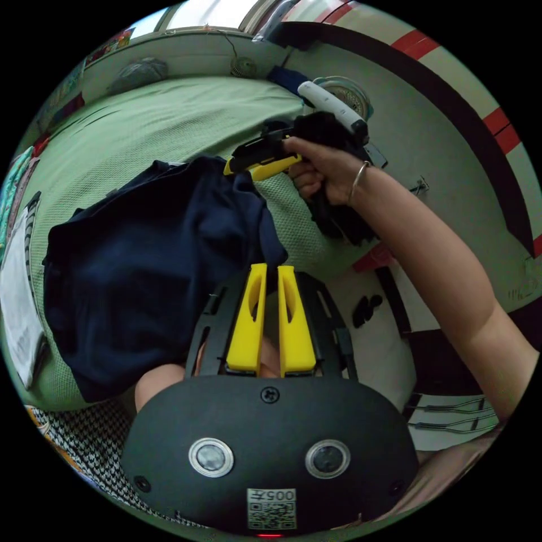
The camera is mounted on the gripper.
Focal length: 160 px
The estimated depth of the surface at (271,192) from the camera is 32 centimetres.
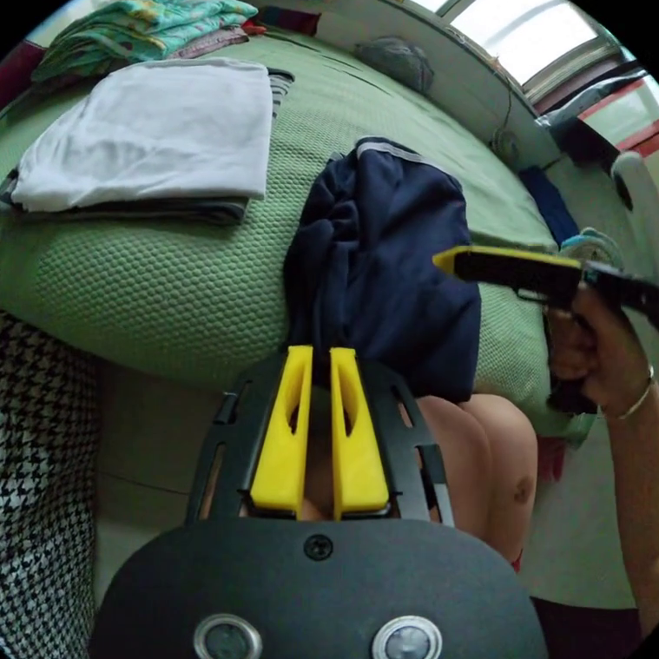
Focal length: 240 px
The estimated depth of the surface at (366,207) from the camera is 22 centimetres.
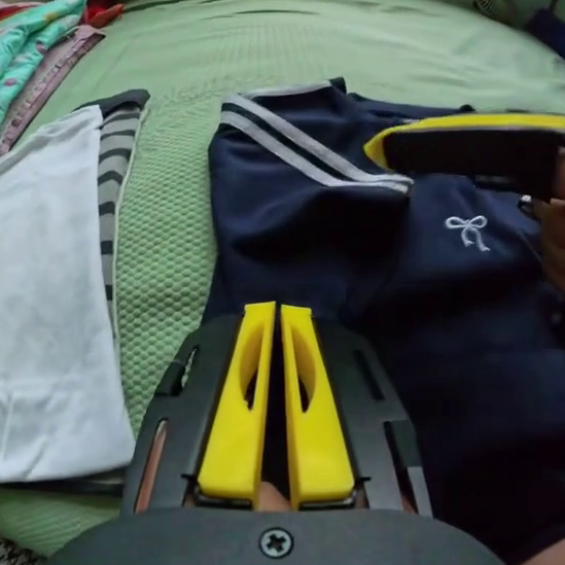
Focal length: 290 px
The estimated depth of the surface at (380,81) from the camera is 34 centimetres.
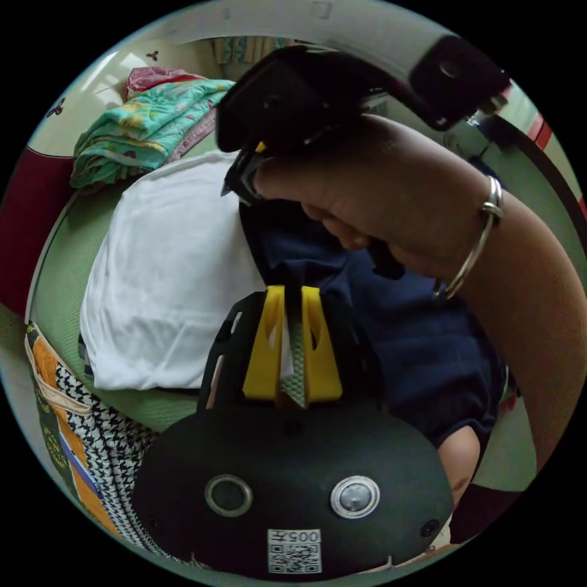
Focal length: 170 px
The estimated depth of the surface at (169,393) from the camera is 16 centimetres.
